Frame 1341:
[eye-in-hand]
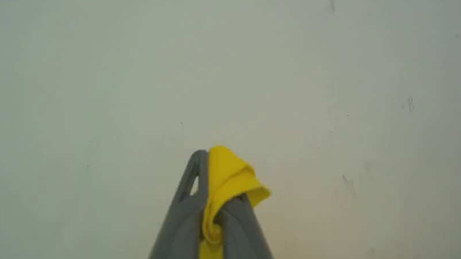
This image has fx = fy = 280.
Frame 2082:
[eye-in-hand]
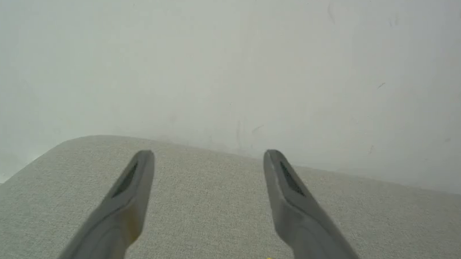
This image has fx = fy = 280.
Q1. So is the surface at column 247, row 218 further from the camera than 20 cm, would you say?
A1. yes

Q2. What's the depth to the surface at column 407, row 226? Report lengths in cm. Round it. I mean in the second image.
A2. 34 cm

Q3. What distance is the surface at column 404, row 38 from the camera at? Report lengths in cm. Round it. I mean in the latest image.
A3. 46 cm

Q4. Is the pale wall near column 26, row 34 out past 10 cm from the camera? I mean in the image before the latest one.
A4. yes

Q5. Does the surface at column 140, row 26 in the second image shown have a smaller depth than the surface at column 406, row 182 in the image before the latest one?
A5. no

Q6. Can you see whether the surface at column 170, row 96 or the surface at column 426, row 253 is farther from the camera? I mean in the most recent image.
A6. the surface at column 170, row 96

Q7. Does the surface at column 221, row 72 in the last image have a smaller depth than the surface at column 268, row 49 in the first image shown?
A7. no

